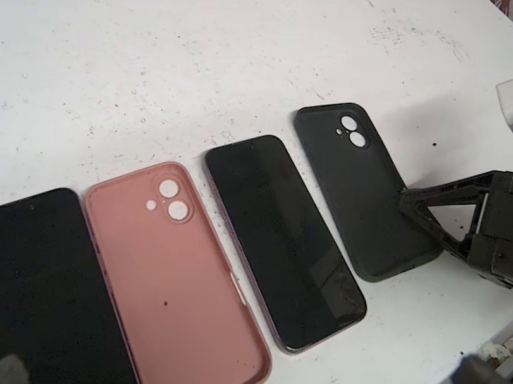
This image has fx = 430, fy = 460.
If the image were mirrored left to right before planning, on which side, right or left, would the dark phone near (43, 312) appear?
Right.
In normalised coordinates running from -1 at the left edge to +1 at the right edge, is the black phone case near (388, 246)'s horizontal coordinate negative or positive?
Positive.
